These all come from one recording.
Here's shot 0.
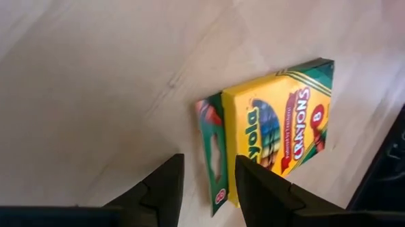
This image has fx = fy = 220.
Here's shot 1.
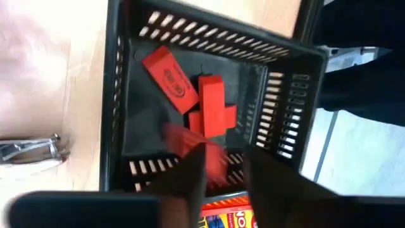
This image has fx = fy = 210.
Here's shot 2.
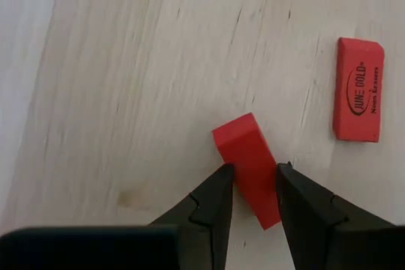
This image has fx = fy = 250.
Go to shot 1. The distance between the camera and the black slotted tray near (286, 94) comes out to 18.5 cm.
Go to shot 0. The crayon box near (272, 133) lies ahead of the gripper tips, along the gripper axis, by 2.1 cm.
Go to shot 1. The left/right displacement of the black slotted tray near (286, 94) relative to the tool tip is 6.4 cm right.
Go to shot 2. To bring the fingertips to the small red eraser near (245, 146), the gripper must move 0.5 cm left, 1.7 cm up and 0.6 cm back.
